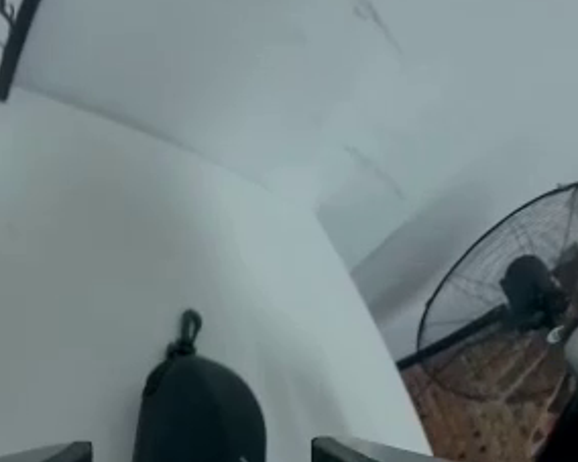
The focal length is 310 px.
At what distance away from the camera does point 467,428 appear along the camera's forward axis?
1392 mm

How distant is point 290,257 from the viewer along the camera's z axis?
416mm

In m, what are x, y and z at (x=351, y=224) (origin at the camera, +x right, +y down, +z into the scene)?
(0.140, -0.015, 0.725)

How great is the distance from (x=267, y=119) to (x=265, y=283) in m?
0.24

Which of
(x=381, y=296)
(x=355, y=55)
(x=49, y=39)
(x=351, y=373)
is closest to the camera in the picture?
(x=49, y=39)

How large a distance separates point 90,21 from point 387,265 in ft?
3.09

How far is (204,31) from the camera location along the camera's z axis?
1.028 feet

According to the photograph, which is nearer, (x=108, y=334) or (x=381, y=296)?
(x=108, y=334)

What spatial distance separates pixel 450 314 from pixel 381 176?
506 millimetres

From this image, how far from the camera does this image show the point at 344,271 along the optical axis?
1.752ft

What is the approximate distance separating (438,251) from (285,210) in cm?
77.7

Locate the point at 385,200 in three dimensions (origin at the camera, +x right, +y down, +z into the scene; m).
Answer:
(0.213, -0.069, 0.709)

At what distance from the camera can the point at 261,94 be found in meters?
0.40

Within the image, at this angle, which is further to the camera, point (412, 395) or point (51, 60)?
point (412, 395)

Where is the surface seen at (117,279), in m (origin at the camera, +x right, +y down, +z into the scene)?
(-0.120, 0.032, 0.192)

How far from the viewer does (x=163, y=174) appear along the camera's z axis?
1.067ft

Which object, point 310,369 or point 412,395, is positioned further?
point 412,395

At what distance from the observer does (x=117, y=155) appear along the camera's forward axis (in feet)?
0.93

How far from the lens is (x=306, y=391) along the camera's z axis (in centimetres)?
26.9

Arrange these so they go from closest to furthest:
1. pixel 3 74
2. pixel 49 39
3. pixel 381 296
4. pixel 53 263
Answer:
pixel 53 263 < pixel 3 74 < pixel 49 39 < pixel 381 296

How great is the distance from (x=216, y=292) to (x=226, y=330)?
3.9 cm

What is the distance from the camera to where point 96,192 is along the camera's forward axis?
0.23 m

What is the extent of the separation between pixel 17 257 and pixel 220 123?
0.32 metres
